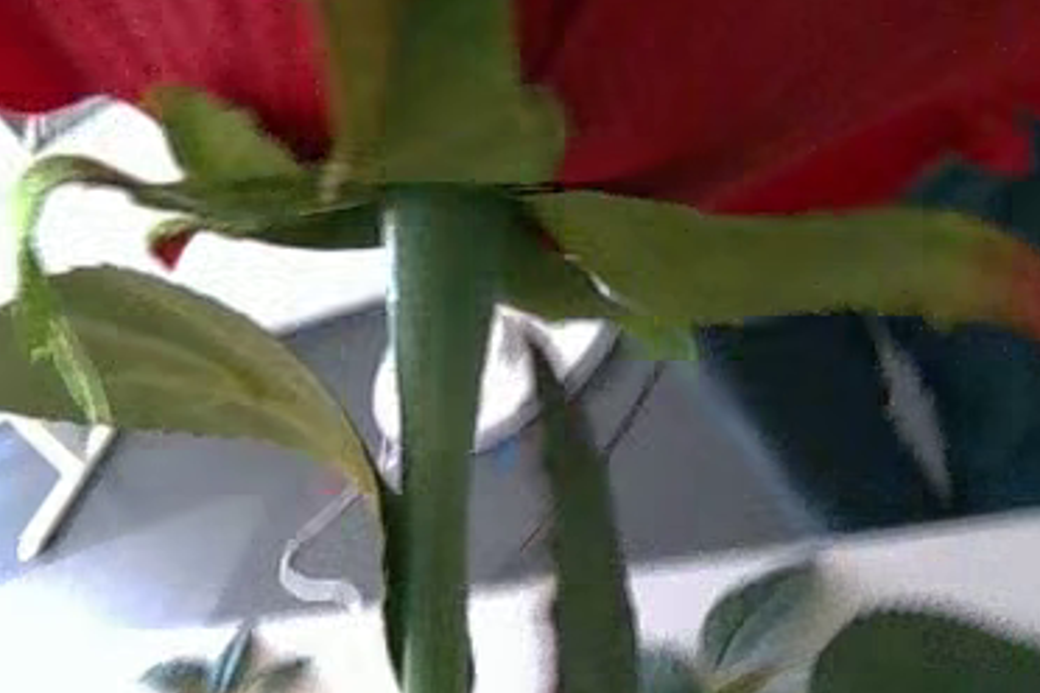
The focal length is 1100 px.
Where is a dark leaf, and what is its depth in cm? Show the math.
Location: (753, 621)
Edges: (725, 595), (786, 630)
Span in the image = √((786 - 725)² + (630 - 595)²) = 70 px
Real span ≈ 3.2 cm
Distance = focal length · real span / span in the image = 1100 · 3.2 / 70 = 50.3 cm
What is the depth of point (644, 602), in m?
0.541
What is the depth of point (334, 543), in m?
2.066
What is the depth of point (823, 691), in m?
0.419
